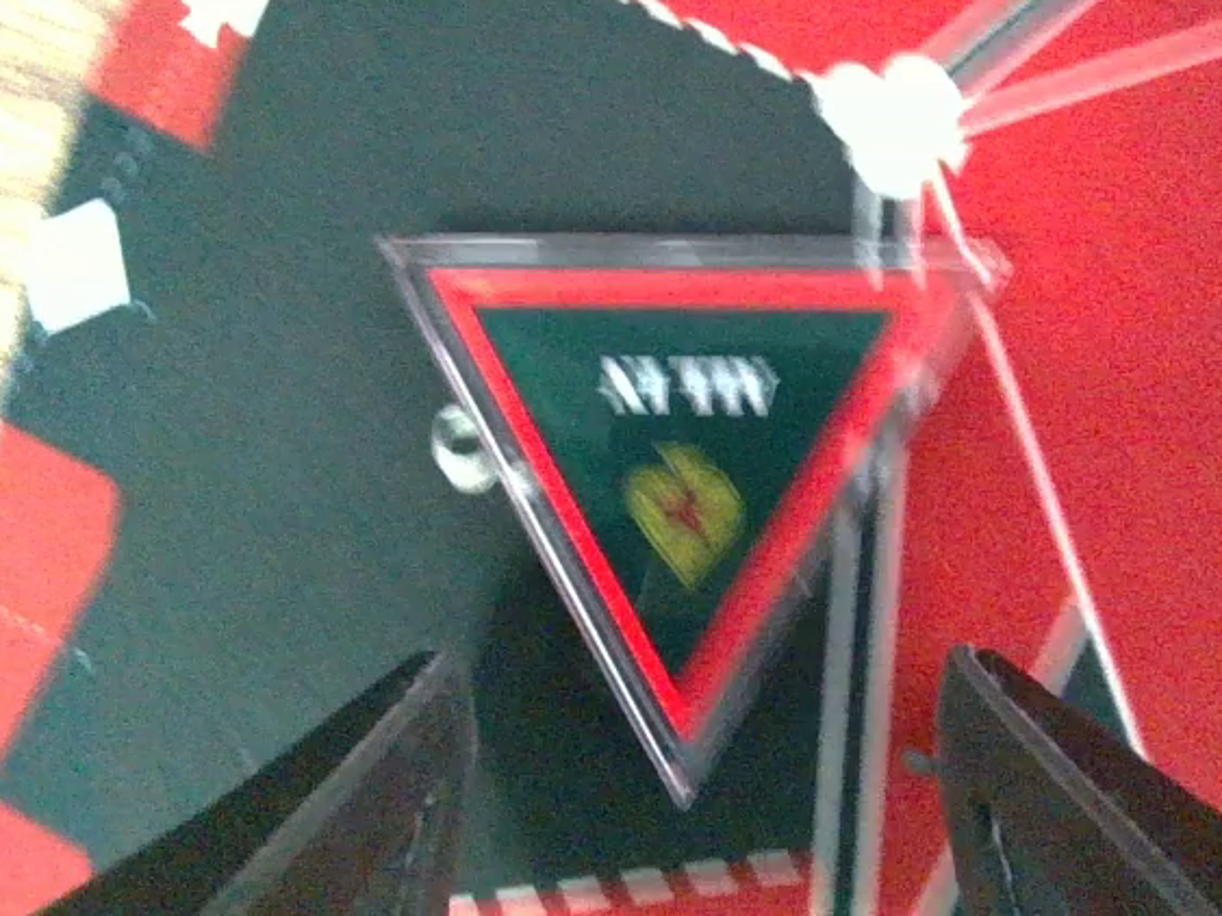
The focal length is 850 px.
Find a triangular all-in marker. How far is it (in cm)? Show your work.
Location: (682, 400)
Endpoints: (528, 527), (960, 298)
Span in pixels = sqrt((960 - 528)^2 + (527 - 298)^2) = 489 px
Real span ≈ 5.8 cm
Distance = focal length * real span / span in pixels = 850 * 5.8 / 489 = 10.1 cm
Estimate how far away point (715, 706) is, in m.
0.098
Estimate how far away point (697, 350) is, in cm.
9.9
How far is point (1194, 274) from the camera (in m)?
0.101
